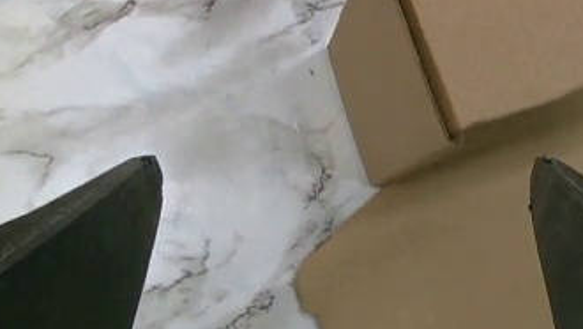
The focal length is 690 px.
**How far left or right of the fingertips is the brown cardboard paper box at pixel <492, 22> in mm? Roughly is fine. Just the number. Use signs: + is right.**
+39

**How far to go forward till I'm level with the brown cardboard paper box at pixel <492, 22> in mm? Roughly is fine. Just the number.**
53

